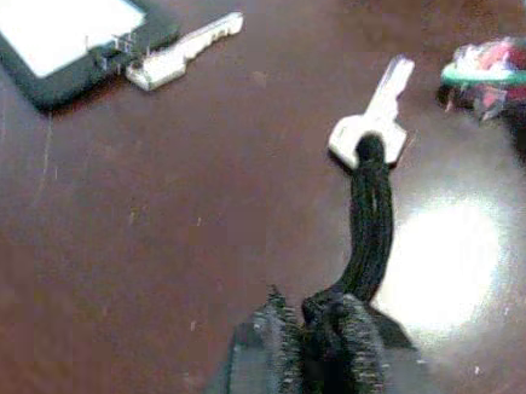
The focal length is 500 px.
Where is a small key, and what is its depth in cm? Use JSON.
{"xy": [162, 65], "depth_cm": 18.1}
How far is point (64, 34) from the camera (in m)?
0.20
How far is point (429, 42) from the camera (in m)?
0.17
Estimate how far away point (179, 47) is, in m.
0.19
